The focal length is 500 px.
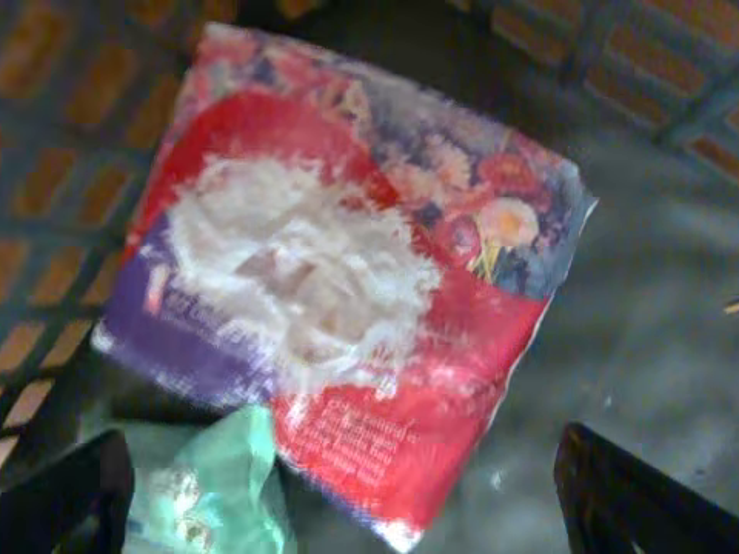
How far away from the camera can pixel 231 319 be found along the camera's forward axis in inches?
5.81

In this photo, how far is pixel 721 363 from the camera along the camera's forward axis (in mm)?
173

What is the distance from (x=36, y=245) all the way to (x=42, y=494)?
0.410ft

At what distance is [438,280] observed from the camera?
0.138 meters

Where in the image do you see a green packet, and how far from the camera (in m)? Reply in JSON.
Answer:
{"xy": [216, 493], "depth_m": 0.154}

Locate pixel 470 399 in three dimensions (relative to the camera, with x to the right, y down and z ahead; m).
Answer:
(0.028, 0.034, 0.139)

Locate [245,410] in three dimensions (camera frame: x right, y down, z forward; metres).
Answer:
(-0.038, 0.040, 0.150)

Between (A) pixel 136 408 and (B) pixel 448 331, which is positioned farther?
(A) pixel 136 408

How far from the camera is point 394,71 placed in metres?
0.196

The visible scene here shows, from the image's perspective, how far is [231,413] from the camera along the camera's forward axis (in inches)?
5.96

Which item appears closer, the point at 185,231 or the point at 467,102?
the point at 185,231

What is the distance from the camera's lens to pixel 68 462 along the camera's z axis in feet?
0.245

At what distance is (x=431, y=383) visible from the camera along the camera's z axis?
139 mm

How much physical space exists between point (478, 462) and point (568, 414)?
0.127 feet

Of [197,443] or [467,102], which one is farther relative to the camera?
[467,102]

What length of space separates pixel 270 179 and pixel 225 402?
6.9cm

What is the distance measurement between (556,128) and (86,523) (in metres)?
0.181

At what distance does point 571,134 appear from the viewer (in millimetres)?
182
